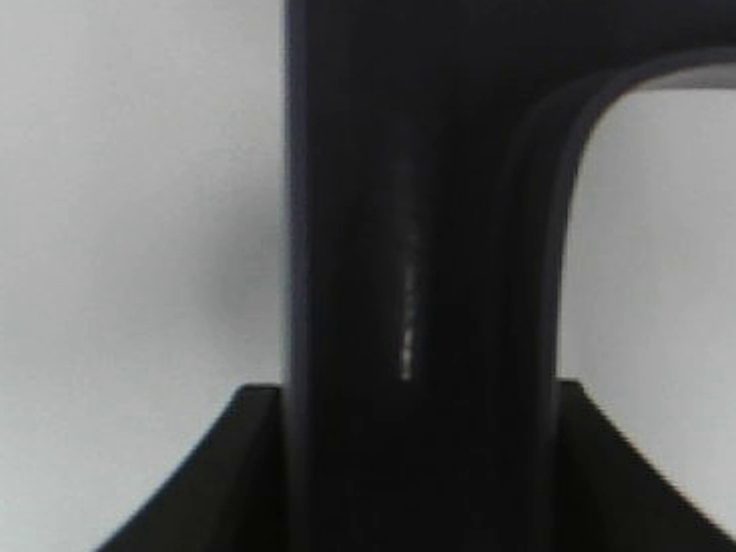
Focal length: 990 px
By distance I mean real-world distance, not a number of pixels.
Operator: Based on this photo, what's the distance between the spot at <35, 548> and the spot at <253, 121>?
Robot: 9.3 centimeters.
Operator: Quick one: depth of the spot at <203, 21>?
Robot: 17.4 centimeters.
Operator: Please tell me the depth of the spot at <155, 213> as seen from the camera.
Robot: 18.3 centimeters.
